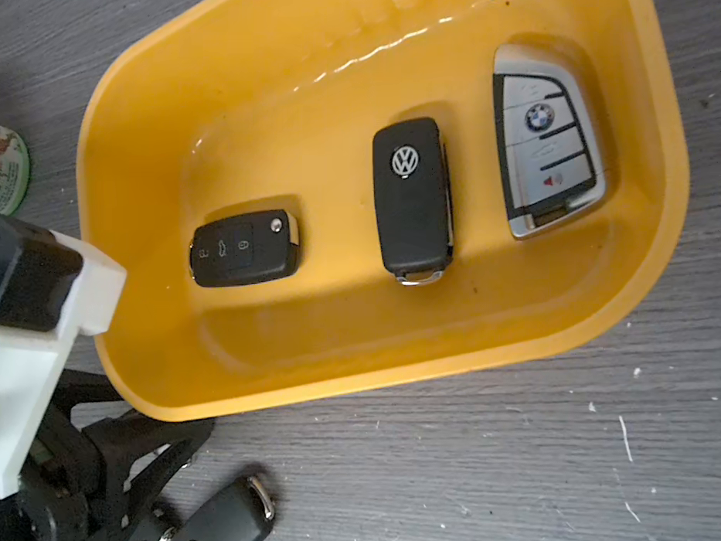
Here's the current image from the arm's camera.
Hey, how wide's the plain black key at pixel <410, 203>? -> About 34 millimetres.
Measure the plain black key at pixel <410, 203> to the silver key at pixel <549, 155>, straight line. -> About 59 millimetres.
